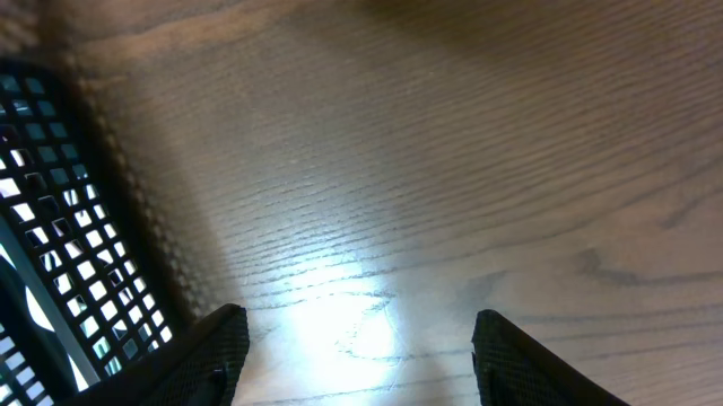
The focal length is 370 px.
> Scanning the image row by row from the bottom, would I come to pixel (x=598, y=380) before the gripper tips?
yes
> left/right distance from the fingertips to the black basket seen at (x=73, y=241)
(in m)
0.144 m to the left
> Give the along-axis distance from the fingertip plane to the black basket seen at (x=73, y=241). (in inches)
3.4 in
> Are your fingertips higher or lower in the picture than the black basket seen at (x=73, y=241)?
lower
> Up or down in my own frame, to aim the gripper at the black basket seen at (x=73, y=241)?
down
